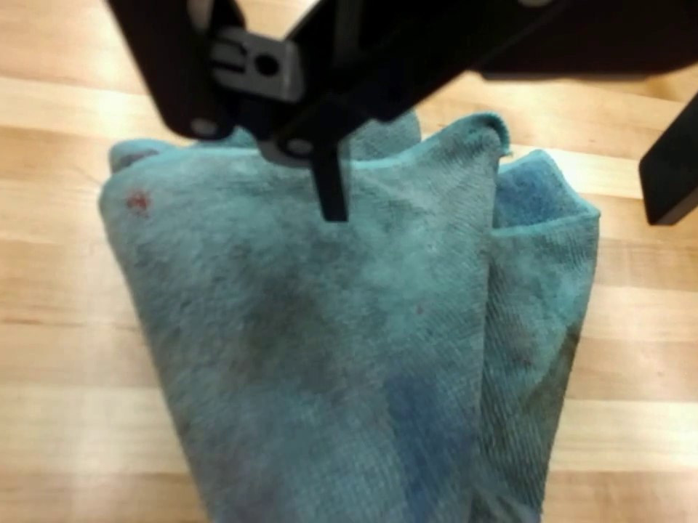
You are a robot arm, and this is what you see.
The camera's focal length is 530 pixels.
Point (118,59) appears at a camera distance of 22.5 cm.
Looking through the camera, point (86,197) is about 20.4 cm away.
Taking depth into account, point (121,57) and point (86,197) are 6.4 cm apart.
Point (121,57) appears at a camera distance of 22.6 cm.
